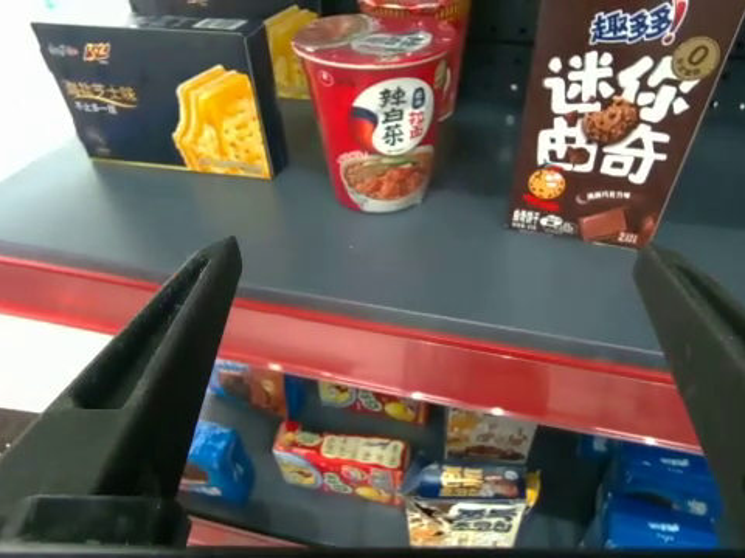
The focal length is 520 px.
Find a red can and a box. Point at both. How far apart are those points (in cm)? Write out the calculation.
Red can: pixel (374, 59), depth: about 27.0 cm
Box: pixel (630, 56), depth: about 24.4 cm
Difference across the image: about 12.3 cm
Depth difference = 27.0 - 24.4 = 2.6 cm
Total distance = sqrt(difference across the image^2 + depth difference^2) = sqrt(12.3^2 + 2.6^2) = 12.6 cm
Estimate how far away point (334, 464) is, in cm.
56.2
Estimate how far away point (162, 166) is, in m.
0.386
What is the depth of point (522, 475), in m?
0.475
